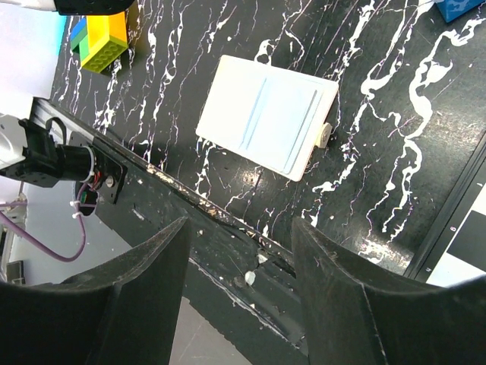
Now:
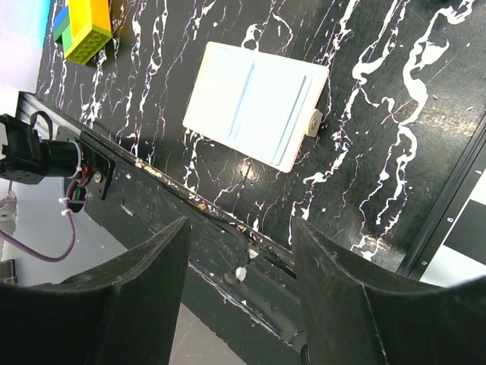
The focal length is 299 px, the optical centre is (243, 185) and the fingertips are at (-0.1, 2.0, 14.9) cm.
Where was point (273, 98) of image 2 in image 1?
[285, 110]
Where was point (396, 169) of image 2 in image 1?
[401, 180]
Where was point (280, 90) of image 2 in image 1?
[291, 103]
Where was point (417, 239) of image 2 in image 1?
[421, 247]
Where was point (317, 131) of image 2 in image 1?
[326, 143]
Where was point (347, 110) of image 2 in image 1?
[355, 123]
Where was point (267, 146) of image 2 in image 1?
[278, 155]
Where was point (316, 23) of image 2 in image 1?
[326, 41]
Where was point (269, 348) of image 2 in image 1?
[276, 351]
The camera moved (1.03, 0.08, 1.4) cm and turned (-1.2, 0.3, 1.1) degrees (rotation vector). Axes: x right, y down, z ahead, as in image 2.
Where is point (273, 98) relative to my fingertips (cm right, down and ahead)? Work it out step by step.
Match in image 1: (285, 110)
Lens distortion: small
With the camera's turn undone = (285, 110) rotated by (1.2, -0.3, -1.1) degrees = (282, 103)
Shift in x = 282 − 273 = 9 px, too small to triangulate
Depth ≈ 29.6 cm
Right of the camera = (x − centre x) × depth / focal length = (273 − 243) × 29.6 / 299 = 3.0 cm
Down from the camera = (y − centre y) × depth / focal length = (98 − 185) × 29.6 / 299 = -8.6 cm
Offset = (right, down, depth) − fingertips = (3.0, -8.6, 29.6) − (-0.1, 2.0, 14.9) = (3.1, -10.6, 14.7) cm
Between the fingers? no
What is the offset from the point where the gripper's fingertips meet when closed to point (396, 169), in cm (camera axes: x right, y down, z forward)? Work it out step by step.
Match in image 1: (401, 180)
Lens distortion: small
With the camera's turn undone = (401, 180) rotated by (1.2, -0.3, -1.1) degrees = (399, 171)
Shift in x = 399 − 396 = 3 px, too small to triangulate
Depth ≈ 23.9 cm
Right of the camera = (x − centre x) × depth / focal length = (396 − 243) × 23.9 / 299 = 12.2 cm
Down from the camera = (y − centre y) × depth / focal length = (169 − 185) × 23.9 / 299 = -1.3 cm
Offset = (right, down, depth) − fingertips = (12.2, -1.3, 23.9) − (-0.1, 2.0, 14.9) = (12.3, -3.3, 9.0) cm
Between the fingers? no
